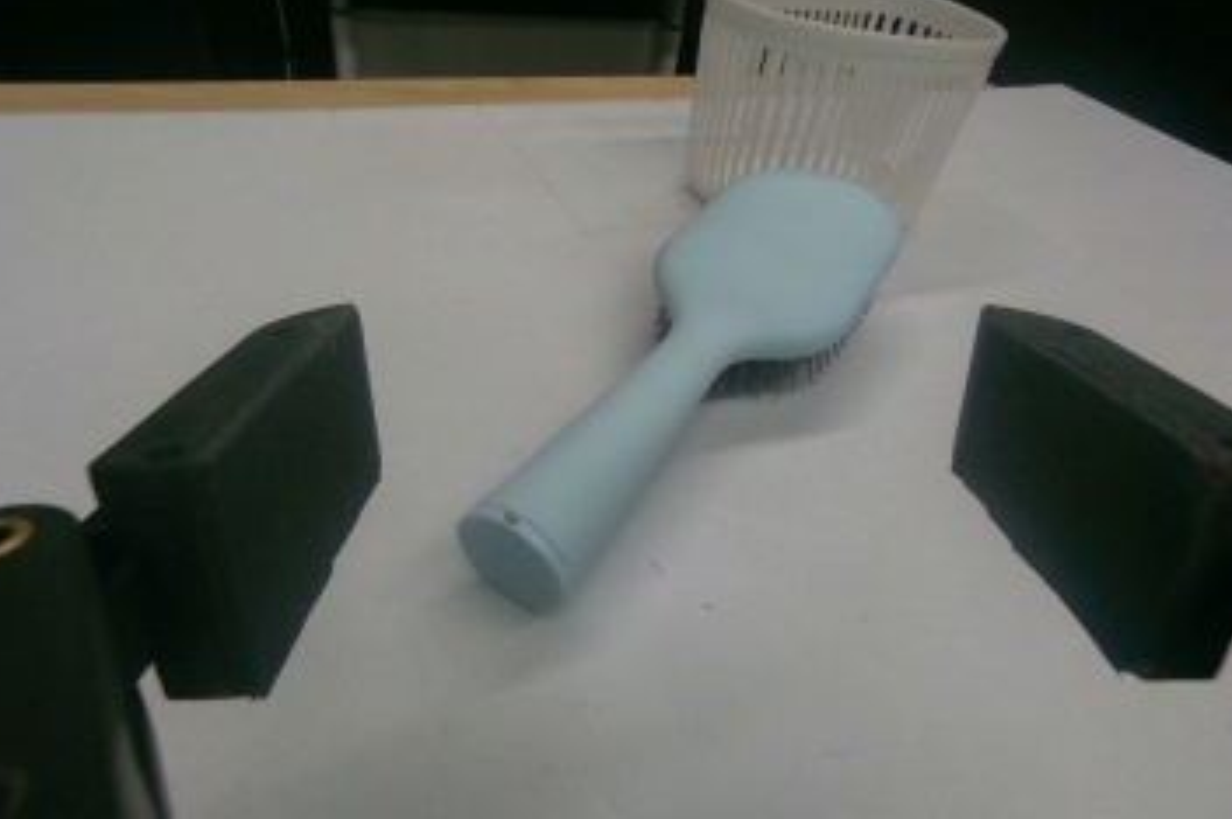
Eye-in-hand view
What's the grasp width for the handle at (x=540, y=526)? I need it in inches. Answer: 1.0 in.
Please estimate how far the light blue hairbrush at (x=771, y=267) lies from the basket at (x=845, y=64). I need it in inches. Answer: 4.2 in.
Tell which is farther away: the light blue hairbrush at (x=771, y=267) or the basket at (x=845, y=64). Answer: The basket.
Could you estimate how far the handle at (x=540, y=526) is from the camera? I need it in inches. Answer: 6.6 in.
